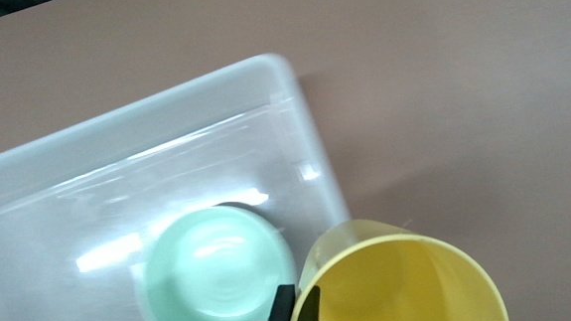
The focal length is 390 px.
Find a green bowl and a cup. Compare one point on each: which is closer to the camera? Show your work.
Green bowl: at (216, 266), depth ≈ 35.3 cm
Cup: at (395, 282), depth ≈ 21.6 cm
Compare the depths: 21.6 < 35.3
Closer: cup
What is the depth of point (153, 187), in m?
0.350
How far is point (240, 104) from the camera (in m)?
0.333
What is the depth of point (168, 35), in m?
0.355
